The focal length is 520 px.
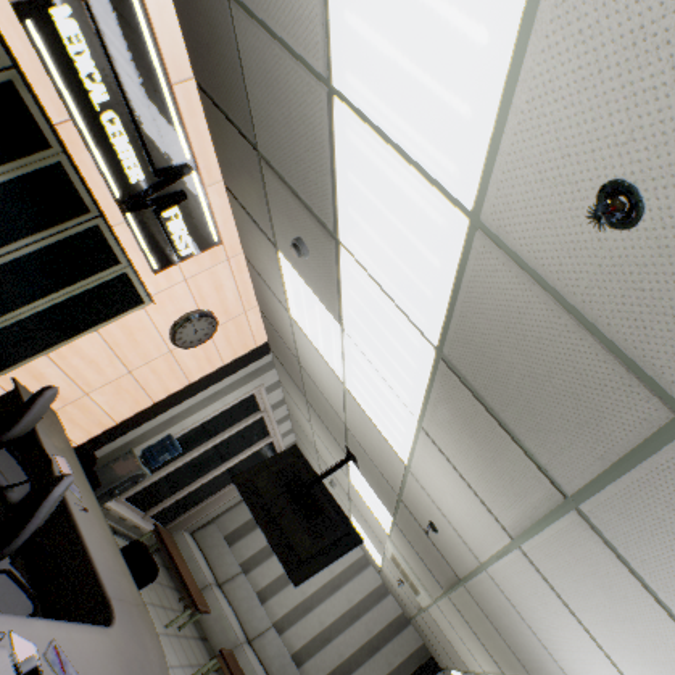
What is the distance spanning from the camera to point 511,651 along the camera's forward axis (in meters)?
4.57

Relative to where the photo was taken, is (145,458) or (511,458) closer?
(511,458)

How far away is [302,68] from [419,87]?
928mm

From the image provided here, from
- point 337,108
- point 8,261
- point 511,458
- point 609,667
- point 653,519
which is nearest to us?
point 653,519

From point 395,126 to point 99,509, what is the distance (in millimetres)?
4835

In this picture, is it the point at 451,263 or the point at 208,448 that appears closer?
the point at 451,263

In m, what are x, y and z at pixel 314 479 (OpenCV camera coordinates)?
(-0.23, 1.59, 5.77)

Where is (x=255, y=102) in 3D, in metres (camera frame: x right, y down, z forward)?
(-0.49, -1.45, 3.29)

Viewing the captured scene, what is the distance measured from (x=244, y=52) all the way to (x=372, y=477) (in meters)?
4.47

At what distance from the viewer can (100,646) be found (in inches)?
139

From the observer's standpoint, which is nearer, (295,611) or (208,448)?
(208,448)

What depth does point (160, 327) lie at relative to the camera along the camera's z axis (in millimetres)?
6005

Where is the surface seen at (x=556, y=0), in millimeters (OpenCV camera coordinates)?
(538, -820, 1234)

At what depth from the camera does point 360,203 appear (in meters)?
2.72

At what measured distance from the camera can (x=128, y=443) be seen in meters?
7.32

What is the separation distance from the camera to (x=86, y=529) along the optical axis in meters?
4.62

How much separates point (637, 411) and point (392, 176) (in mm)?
1395

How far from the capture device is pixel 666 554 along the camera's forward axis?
1.89m

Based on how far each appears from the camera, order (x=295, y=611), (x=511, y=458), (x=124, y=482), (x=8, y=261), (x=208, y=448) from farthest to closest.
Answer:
(x=295, y=611)
(x=208, y=448)
(x=124, y=482)
(x=8, y=261)
(x=511, y=458)

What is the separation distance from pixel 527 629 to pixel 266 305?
4223 mm

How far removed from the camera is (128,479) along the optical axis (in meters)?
7.06

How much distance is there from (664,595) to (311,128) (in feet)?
9.07

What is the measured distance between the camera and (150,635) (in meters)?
4.53
